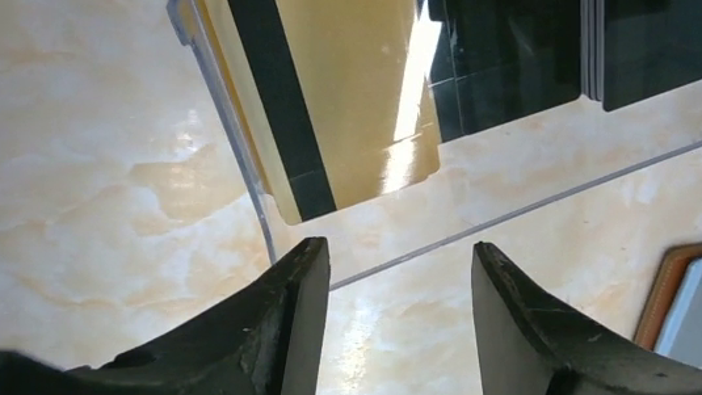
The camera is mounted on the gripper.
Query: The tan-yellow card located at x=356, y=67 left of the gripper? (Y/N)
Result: Y
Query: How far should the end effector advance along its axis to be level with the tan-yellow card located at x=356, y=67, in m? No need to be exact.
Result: The tan-yellow card located at x=356, y=67 lies ahead of the gripper tips, along the gripper axis, by 0.06 m.
